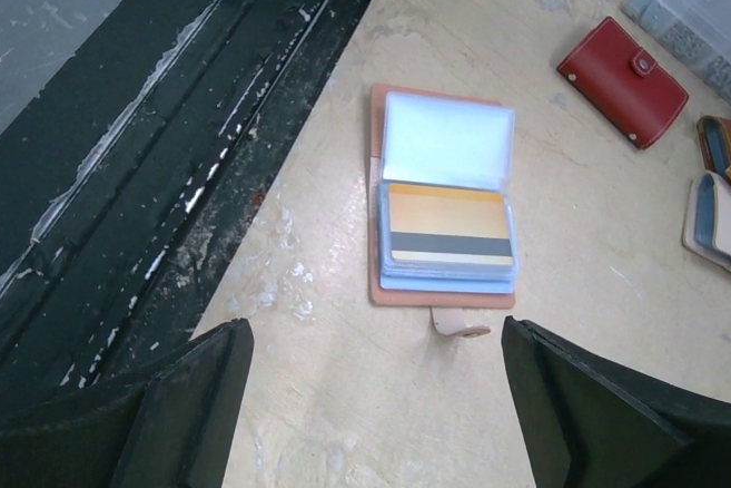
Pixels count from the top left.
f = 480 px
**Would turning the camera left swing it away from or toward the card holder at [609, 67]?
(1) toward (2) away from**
(2) away from

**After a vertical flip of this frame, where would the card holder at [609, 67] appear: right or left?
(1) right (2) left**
(1) right

